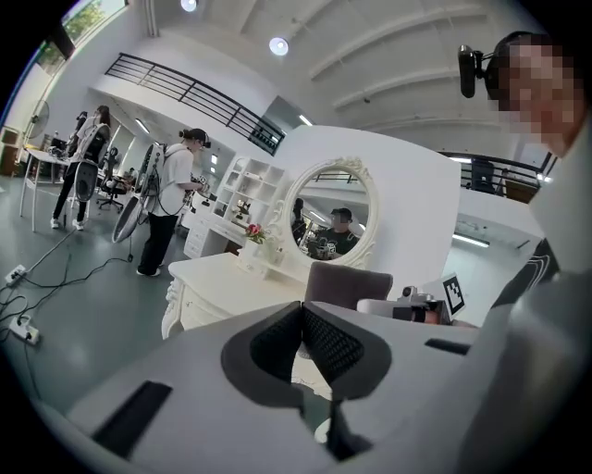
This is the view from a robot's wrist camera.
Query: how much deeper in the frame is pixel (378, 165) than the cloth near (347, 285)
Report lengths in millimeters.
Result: ~979 mm
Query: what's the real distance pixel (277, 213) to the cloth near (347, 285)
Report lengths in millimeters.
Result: ~669 mm
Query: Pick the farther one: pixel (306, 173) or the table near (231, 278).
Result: pixel (306, 173)
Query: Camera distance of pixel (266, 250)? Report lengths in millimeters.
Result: ~750 mm
